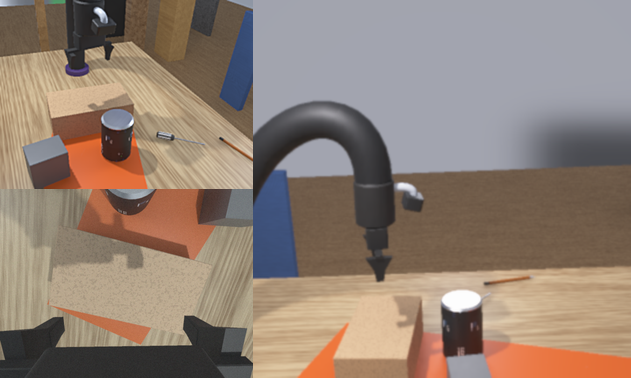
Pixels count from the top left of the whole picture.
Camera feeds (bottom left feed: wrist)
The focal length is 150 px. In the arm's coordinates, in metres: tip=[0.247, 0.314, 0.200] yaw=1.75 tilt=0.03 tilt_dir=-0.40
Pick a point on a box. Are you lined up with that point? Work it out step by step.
Box: pixel (124, 281)
Where the gripper would land: (125, 285)
Gap right in the image: about -0.001 m
Gap up in the image: about 0.006 m
Image right, in the arm's axes = (cos(yaw), sin(yaw)) = (cos(1.75), sin(1.75)) = (-0.178, 0.984)
Image up, in the arm's axes = (-sin(yaw), cos(yaw)) = (-0.984, -0.178)
Move = gap right * image right + gap up * image up = -0.001 * (-0.178, 0.984) + 0.006 * (-0.984, -0.178) = (-0.006, -0.002) m
New position = tip + move = (0.247, 0.314) + (-0.006, -0.002) = (0.241, 0.312) m
Distance to move = sqrt((-0.006)^2 + (-0.002)^2) = 0.006 m
Lined up (within 0.02 m)? 0.006 < 0.02, so yes
